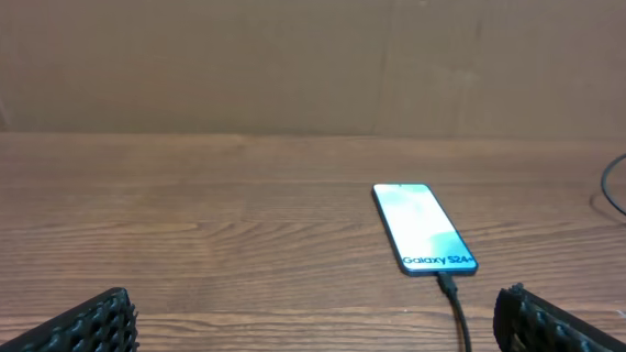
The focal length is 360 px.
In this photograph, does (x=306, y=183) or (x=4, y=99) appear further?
(x=4, y=99)

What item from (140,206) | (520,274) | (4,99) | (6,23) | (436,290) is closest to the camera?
(436,290)

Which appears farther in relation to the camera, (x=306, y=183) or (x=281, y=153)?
(x=281, y=153)

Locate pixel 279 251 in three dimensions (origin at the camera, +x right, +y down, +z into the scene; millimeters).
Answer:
(-34, 77, 362)

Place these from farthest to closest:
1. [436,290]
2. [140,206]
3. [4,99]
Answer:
[4,99], [140,206], [436,290]

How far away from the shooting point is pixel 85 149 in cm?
54.4

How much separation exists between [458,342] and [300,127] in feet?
1.427

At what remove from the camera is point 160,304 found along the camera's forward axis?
11.68 inches

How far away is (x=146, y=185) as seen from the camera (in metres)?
0.459

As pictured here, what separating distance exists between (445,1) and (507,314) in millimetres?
564

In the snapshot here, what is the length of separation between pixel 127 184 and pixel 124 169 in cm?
4.2

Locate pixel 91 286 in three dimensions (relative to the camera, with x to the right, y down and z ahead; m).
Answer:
(-0.196, 0.098, 0.309)

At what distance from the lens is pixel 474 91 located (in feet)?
2.018

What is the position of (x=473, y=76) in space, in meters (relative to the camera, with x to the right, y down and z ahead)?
(0.270, -0.166, 0.602)

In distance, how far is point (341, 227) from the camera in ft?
1.313

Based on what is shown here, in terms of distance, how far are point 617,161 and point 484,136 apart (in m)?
0.195

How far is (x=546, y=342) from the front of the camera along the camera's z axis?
0.071m

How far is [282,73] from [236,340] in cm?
42.8

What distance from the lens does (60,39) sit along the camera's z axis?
544mm

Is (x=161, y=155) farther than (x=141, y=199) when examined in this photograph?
Yes

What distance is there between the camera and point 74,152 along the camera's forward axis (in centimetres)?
53.1

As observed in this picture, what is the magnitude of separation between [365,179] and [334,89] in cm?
18.6

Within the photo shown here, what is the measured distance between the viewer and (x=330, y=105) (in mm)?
613
